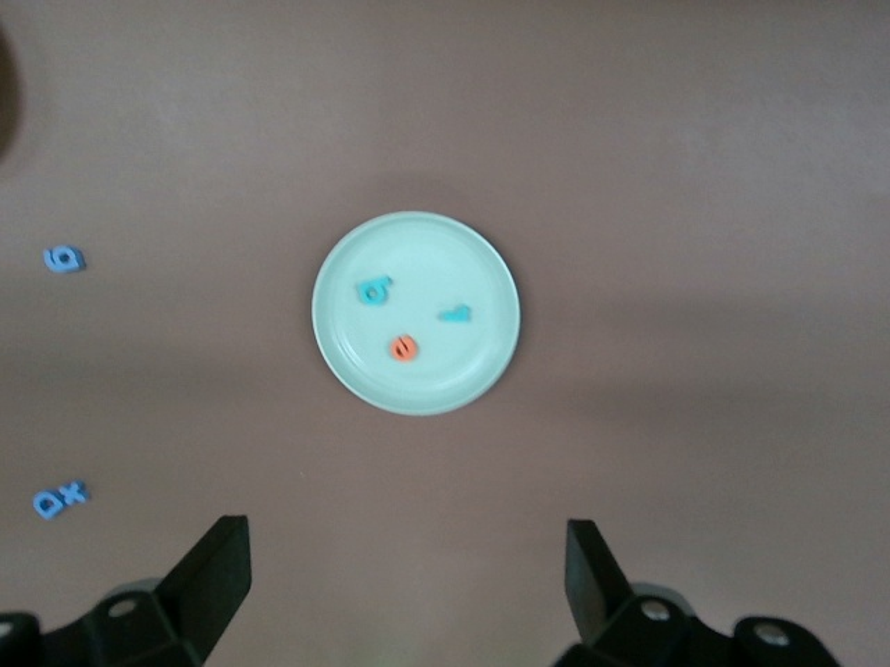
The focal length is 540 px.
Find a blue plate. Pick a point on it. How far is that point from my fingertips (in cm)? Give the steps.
Where the fingertips would meet: pixel (413, 531), depth ≈ 16.4 cm
Blue plate: pixel (415, 299), depth ≈ 53.3 cm
Ahead = object depth - fingertip depth = 53.3 - 16.4 = 36.9 cm
Right of the fingertips ≈ -2.2 cm
Down from the fingertips ≈ -9.6 cm
Distance = sqrt(ahead^2 + right^2 + down^2) = sqrt(36.9^2 + (-2.2)^2 + (-9.6)^2) = 38.2 cm
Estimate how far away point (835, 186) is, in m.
0.495
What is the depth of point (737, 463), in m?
0.566
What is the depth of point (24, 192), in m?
0.529
